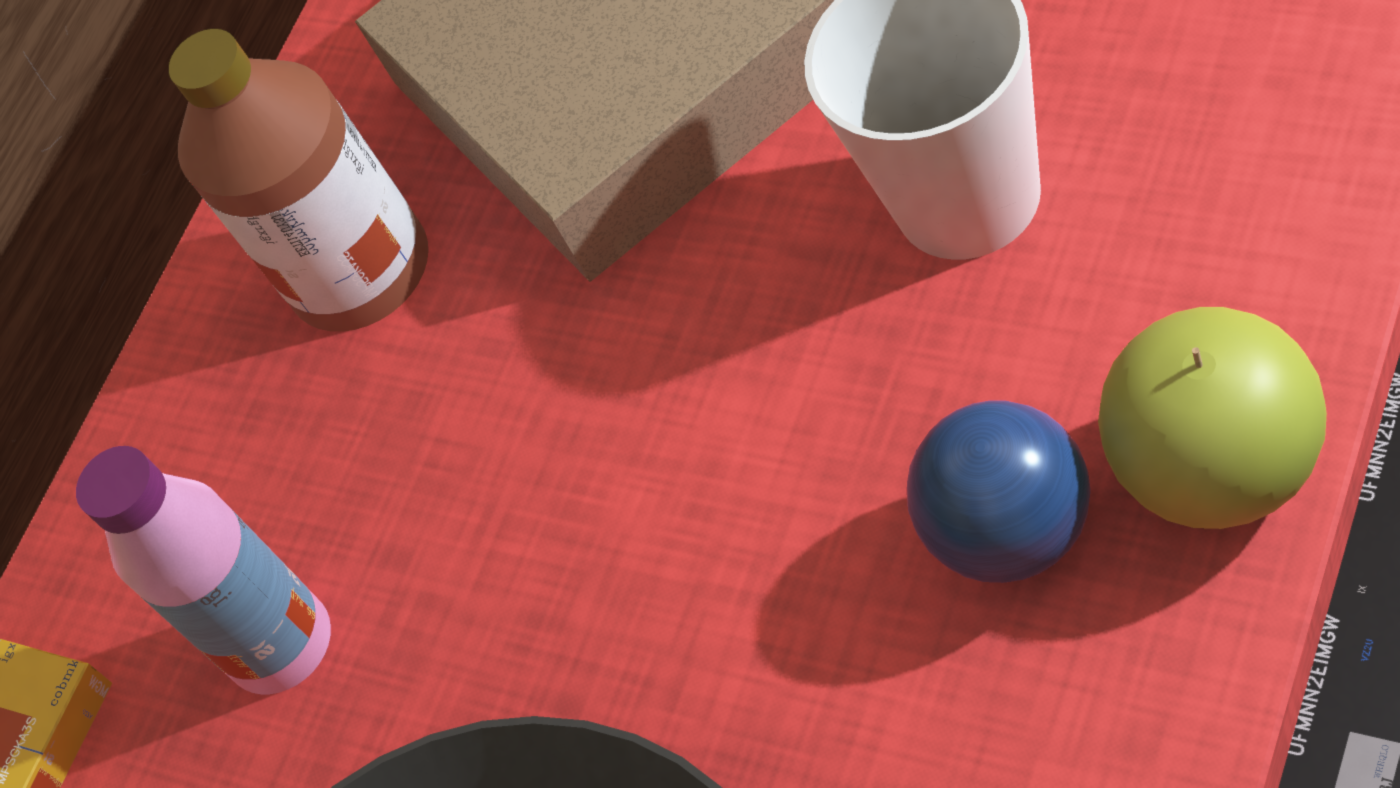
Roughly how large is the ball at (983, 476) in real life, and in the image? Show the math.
Actual size ~ 6.6 cm
Edges: (933, 427), (1062, 555)
Apparent size = sqrt((1062 - 933)**2 + (555 - 427)**2) = 182 px
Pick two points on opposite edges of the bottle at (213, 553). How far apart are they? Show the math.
Actual size ~ 4.7 cm
Edges: (156, 611), (244, 523)
Apparent size = sqrt((244 - 156)**2 + (611 - 523)**2) = 124 px
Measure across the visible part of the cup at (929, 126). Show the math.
Actual size ~ 8.0 cm
Edges: (837, 134), (1034, 119)
Apparent size = sqrt((1034 - 837)**2 + (134 - 119)**2) = 198 px
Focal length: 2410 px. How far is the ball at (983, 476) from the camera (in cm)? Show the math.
Depth = focal length * actual size / apparent size = 2410 * 6.6 / 182 = 87.4 cm
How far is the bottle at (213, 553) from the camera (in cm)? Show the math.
Depth = focal length * actual size / apparent size = 2410 * 4.7 / 124 = 91.3 cm
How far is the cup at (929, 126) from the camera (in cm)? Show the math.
Depth = focal length * actual size / apparent size = 2410 * 8.0 / 198 = 97.4 cm
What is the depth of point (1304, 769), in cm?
163.4
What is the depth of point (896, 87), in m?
0.99
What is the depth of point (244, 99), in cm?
97.4
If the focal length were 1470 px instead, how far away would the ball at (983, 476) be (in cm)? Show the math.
Depth = focal length * actual size / apparent size = 1470 * 6.6 / 182 = 53.3 cm
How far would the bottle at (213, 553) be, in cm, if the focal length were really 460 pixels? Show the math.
Depth = focal length * actual size / apparent size = 460 * 4.7 / 124 = 17.4 cm
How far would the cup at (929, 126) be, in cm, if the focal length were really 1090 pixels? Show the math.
Depth = focal length * actual size / apparent size = 1090 * 8.0 / 198 = 44.0 cm
